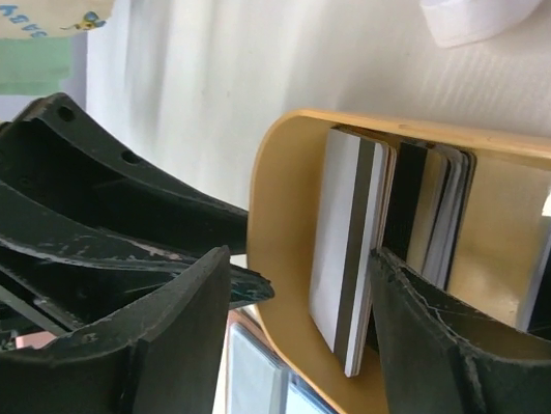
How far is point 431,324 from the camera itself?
81 millimetres

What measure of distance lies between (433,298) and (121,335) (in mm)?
63

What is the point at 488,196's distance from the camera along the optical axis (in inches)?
5.72

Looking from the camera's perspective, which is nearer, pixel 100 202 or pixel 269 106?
pixel 100 202

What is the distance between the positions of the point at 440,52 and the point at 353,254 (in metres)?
0.080

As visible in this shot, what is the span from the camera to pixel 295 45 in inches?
9.22

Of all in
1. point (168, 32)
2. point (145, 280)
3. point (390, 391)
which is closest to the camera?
point (390, 391)

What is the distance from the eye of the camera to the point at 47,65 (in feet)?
1.536

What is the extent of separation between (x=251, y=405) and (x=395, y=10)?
243 mm

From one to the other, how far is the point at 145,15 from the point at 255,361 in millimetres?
348

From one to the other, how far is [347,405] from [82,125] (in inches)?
6.34

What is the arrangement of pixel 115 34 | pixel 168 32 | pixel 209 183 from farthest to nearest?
1. pixel 115 34
2. pixel 168 32
3. pixel 209 183

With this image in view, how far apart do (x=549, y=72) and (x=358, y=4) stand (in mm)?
93

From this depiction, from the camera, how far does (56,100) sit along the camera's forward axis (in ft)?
0.654

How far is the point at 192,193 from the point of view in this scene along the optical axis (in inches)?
8.25

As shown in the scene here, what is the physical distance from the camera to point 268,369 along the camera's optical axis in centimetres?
26.9

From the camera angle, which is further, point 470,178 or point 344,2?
point 344,2

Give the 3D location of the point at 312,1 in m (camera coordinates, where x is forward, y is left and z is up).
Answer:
(0.220, -0.019, 0.101)

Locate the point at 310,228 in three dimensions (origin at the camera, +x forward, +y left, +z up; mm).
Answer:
(202, -16, -10)

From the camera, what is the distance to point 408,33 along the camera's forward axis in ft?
0.558

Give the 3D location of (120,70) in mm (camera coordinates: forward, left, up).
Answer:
(539, 182, 162)

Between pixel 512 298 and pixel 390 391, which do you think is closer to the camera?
pixel 390 391

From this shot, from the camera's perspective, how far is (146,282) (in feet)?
0.623
